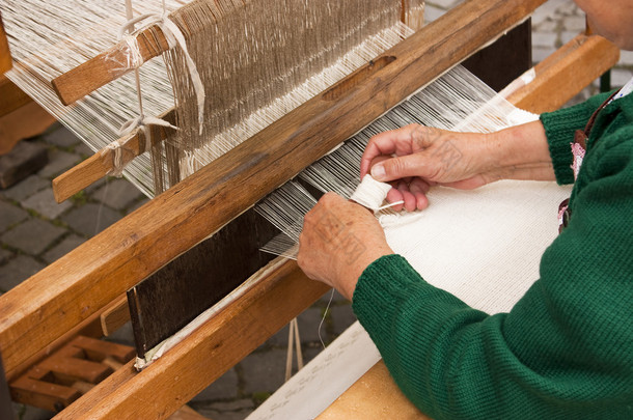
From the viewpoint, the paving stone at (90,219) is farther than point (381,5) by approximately 0.74 m.
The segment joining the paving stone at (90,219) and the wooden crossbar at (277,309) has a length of 0.94 m.
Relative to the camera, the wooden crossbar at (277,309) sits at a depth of 1.43 m.
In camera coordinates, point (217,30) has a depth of 1.33 m.
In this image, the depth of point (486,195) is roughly 1.46 m.
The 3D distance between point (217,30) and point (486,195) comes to 0.38 m.
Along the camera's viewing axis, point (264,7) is 1.36 m out.
